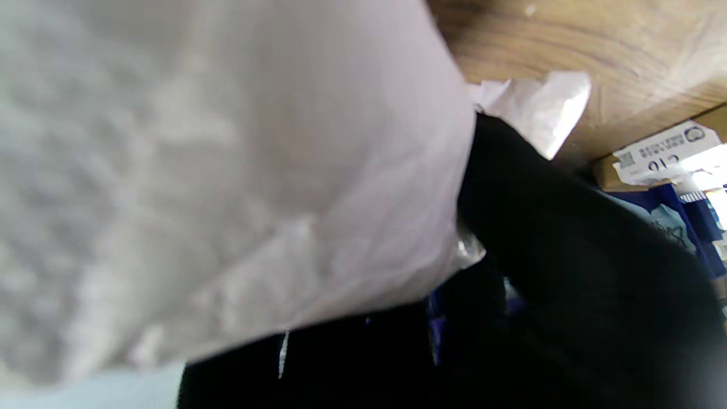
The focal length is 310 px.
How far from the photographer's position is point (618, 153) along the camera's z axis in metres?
0.287

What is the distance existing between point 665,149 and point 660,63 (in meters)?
0.151

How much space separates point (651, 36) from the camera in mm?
132

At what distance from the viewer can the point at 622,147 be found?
280 mm

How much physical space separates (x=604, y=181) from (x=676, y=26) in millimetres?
205

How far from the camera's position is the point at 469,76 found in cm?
13.5

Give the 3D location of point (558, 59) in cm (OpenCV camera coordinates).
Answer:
(8.2, -6.2, 13.4)

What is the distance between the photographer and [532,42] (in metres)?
0.121

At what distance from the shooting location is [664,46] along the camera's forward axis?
141mm

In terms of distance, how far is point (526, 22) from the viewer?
0.110m

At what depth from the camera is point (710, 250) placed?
1.185 ft

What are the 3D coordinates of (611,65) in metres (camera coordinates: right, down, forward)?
(0.115, -0.064, 0.145)

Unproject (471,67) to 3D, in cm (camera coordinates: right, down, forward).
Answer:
(4.3, -5.5, 12.8)

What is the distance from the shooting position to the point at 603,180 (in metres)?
0.302

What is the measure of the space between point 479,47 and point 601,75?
0.081 m

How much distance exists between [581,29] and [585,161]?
8.56 inches

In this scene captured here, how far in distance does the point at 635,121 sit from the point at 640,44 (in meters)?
0.116
